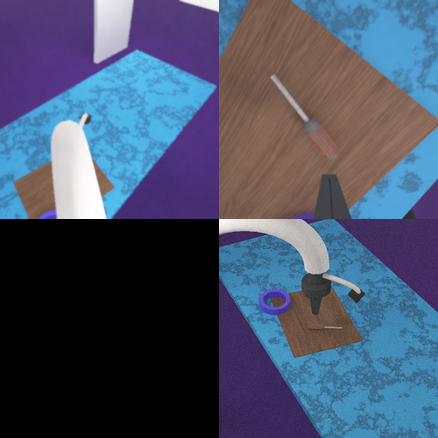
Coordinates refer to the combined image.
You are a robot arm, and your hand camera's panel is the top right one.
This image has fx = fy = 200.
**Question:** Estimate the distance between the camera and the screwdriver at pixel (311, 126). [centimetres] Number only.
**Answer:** 19.3

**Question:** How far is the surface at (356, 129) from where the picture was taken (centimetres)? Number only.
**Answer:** 21.7

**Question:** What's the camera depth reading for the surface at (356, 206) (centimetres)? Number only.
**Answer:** 26.7

